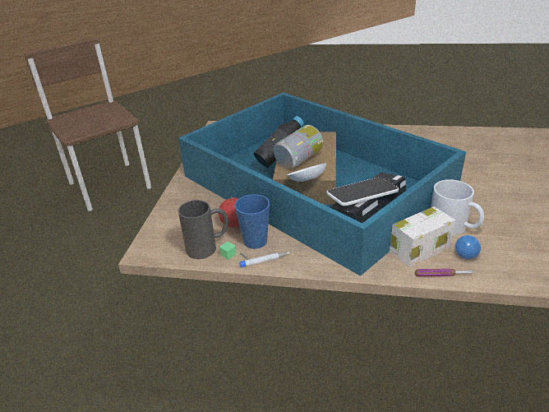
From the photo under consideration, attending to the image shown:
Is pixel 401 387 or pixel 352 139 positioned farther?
pixel 401 387

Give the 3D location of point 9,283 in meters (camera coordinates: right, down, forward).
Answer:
(-1.310, 0.382, 2.378)

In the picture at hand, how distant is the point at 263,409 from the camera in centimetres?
175.9

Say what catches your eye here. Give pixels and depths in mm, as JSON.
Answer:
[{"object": "marker", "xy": [261, 259], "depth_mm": 1031}, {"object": "cup", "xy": [254, 221], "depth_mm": 1023}, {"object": "ball", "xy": [468, 247], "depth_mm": 987}, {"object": "mug", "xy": [454, 206], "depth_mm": 1041}]

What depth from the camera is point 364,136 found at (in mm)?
1333

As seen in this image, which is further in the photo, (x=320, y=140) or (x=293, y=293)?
(x=293, y=293)

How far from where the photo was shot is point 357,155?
4.538 feet

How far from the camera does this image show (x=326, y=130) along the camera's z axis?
142.5 centimetres

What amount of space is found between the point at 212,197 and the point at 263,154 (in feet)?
0.57

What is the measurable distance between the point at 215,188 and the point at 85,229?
173.1cm

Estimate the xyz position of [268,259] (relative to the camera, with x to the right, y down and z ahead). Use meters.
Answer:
(-0.013, 0.114, 1.035)

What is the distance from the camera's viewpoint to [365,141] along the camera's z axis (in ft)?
4.39

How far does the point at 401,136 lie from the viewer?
1245 millimetres

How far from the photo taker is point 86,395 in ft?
6.04

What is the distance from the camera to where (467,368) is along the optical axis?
6.118ft

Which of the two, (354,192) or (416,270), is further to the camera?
(354,192)

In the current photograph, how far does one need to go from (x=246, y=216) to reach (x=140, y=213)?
1946 millimetres

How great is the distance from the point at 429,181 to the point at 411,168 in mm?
214
